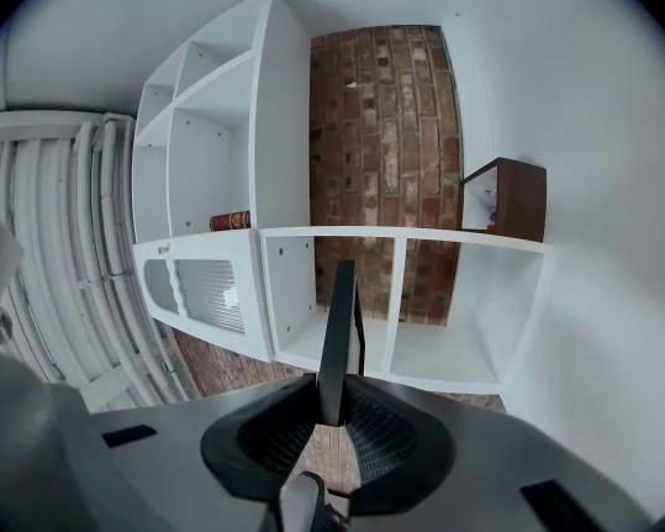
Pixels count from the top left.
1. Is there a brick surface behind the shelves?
Yes, a reddish-brown brick surface is visible behind them.
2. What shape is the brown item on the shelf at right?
It is box-shaped, with an open front.
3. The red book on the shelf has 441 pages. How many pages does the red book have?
441 pages
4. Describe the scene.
A wide-angle wrist camera view shows white shelving units in front of a brick wall panel, with a red book and a dark brown box on them. A black gripper reaches in from the bottom of the view. White pipe-like slats are on the left and a plain pale wall is on the right.
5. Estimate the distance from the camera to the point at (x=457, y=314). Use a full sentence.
From where the picture was taken, the point at (x=457, y=314) is about 464 millimeters away.
